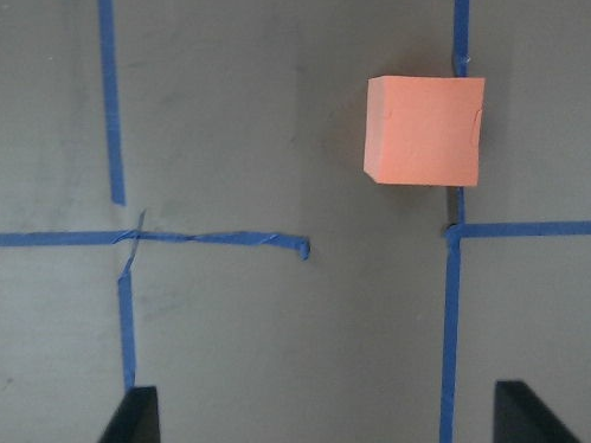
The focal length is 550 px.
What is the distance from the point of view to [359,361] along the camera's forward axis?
415 millimetres

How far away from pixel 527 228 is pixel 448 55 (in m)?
0.13

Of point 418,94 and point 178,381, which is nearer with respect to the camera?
point 418,94

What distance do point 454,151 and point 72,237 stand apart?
26.7 cm

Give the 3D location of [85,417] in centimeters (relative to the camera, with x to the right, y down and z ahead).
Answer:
(-16.1, 15.0, 42.3)

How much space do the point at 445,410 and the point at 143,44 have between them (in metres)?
0.34

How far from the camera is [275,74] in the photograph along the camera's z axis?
0.37 meters

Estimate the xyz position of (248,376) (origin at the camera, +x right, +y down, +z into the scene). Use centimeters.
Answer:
(-3.6, 11.6, 41.7)

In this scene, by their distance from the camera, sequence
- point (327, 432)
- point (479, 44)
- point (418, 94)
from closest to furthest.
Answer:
point (418, 94) < point (479, 44) < point (327, 432)

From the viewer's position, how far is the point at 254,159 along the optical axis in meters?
0.38

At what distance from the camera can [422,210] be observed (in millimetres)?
390

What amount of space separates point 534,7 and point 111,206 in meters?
0.32

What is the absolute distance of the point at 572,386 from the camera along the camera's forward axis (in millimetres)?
420

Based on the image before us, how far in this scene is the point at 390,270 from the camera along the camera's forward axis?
1.311ft

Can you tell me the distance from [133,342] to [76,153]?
0.475 ft

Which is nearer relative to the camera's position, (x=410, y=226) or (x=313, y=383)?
(x=410, y=226)

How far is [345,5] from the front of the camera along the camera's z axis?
359 millimetres

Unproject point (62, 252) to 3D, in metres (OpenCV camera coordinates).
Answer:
(-0.169, 0.023, 0.394)

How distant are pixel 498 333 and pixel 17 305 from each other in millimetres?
354

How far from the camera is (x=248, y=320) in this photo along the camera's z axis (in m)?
0.41

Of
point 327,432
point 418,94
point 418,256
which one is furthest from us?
point 327,432

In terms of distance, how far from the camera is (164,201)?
387 millimetres
